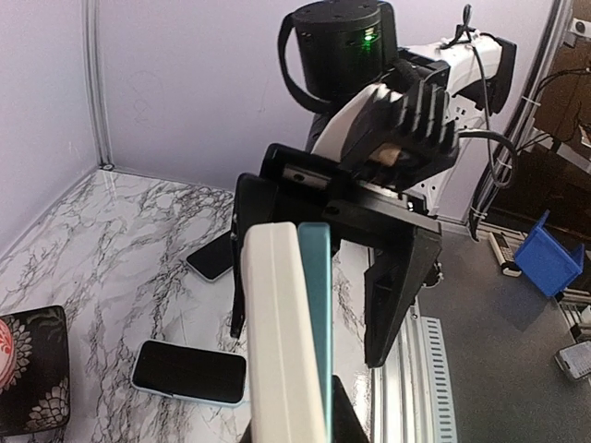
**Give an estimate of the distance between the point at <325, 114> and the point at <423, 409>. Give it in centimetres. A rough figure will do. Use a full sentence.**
The straight-line distance between the point at <325, 114> and the point at <423, 409> is 40 cm.

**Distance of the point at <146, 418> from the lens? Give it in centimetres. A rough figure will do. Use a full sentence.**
The camera sees the point at <146, 418> at a depth of 30 cm.

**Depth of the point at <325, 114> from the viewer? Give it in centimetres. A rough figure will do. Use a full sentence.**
The depth of the point at <325, 114> is 21 cm.

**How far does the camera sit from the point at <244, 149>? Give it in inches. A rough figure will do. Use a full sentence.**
The z-distance from the camera to the point at <244, 149> is 28 in.

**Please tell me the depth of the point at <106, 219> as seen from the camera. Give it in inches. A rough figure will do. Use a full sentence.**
The point at <106, 219> lies at roughly 22 in from the camera.

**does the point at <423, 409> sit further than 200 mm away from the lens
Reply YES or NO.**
YES

